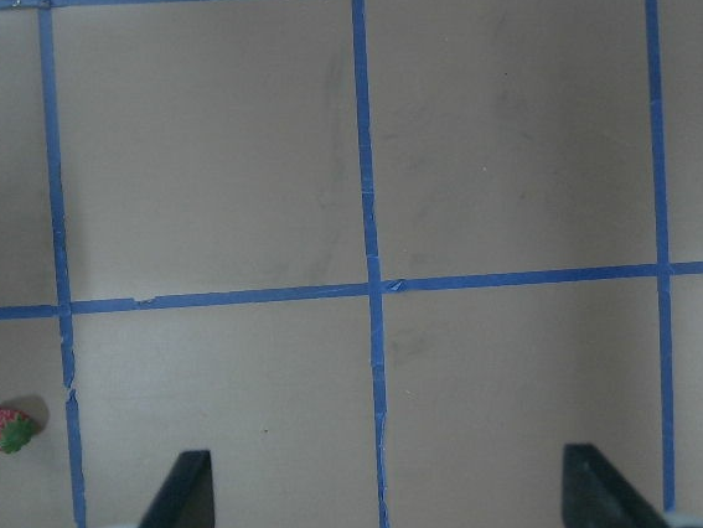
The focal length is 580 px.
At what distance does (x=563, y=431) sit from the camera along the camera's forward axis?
1.548ft

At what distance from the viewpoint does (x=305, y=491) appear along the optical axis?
0.463 metres

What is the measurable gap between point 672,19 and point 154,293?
0.463m

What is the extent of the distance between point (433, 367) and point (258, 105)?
0.813 feet

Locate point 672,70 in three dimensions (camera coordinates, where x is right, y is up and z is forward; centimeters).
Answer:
(25.6, 15.5, 45.9)

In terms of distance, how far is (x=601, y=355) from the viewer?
47.0cm

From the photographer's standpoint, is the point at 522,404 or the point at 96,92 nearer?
the point at 96,92

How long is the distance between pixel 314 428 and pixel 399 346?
0.094 m

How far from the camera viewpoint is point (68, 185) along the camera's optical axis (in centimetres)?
43.8

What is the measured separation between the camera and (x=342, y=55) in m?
0.444

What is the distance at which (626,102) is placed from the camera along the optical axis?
0.458 meters

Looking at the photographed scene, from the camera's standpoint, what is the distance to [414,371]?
18.19 inches

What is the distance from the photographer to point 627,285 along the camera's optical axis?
468mm

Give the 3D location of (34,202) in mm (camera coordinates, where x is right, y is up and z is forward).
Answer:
(-244, 47, 437)

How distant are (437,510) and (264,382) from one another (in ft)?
0.570

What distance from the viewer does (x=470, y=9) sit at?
447 mm

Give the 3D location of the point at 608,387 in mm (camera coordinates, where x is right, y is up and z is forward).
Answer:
(208, -100, 472)

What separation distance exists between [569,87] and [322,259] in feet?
0.780

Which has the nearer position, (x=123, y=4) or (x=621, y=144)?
(x=123, y=4)

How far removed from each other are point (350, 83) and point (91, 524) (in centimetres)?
40.3
